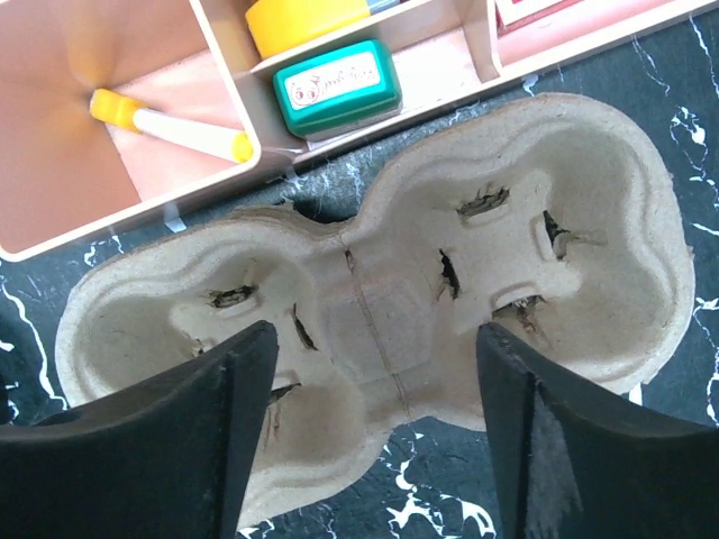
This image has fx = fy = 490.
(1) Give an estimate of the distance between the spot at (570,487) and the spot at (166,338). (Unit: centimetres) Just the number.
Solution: 16.7
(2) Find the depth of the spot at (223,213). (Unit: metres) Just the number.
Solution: 0.231
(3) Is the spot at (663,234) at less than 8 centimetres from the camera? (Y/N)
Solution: N.
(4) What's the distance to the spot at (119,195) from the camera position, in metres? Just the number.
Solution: 0.213
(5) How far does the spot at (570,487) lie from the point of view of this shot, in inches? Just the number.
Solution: 2.8
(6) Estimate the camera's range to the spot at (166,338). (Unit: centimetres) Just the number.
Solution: 19.8
